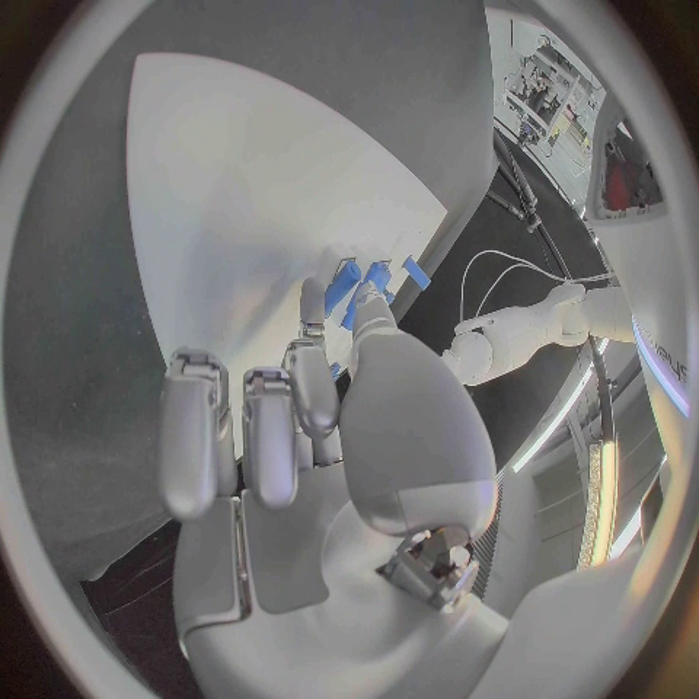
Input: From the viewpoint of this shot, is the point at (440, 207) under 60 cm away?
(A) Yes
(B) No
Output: A
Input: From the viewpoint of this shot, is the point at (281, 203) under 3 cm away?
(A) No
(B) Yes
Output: A
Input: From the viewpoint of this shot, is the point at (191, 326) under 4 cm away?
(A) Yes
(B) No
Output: B
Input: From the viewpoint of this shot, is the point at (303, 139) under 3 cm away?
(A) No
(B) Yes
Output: A
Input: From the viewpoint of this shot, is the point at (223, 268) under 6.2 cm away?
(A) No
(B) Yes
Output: A
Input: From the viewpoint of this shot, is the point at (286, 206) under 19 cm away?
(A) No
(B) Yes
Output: B
